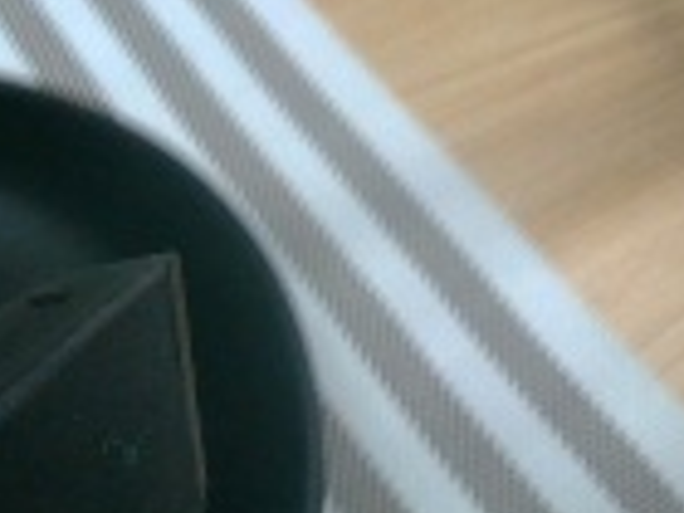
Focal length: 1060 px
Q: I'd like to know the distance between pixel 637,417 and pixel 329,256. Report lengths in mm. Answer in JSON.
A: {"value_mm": 81}
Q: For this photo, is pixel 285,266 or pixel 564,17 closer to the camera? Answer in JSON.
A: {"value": "pixel 285,266"}
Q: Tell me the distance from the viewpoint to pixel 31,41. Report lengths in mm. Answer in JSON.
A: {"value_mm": 306}
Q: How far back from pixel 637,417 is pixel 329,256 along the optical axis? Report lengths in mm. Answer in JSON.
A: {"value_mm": 34}
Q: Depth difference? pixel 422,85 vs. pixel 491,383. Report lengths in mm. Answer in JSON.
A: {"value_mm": 57}
